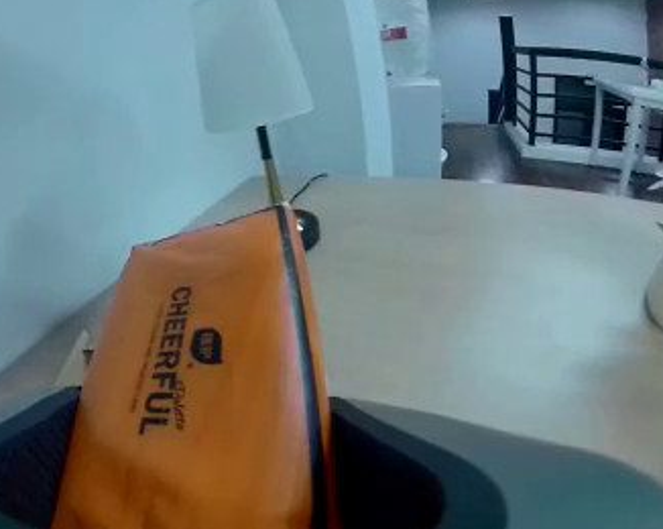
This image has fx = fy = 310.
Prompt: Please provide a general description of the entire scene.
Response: The photo shows an indoor space with a light-coloured tabletop beside a pale wall, with an orange package with dark lettering held between dark gripper fingers in the foreground. A lamp stands on the table behind the package. In the background, there are a dark floor, a black railing and a white table.

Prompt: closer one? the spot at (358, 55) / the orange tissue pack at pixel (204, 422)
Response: the orange tissue pack at pixel (204, 422)

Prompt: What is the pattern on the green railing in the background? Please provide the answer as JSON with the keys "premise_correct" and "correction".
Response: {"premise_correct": false, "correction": "The railing in the background is black rather than green, and it has plain bars with no visible pattern."}

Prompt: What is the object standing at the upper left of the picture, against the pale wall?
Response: It is a lamp with a white shade.

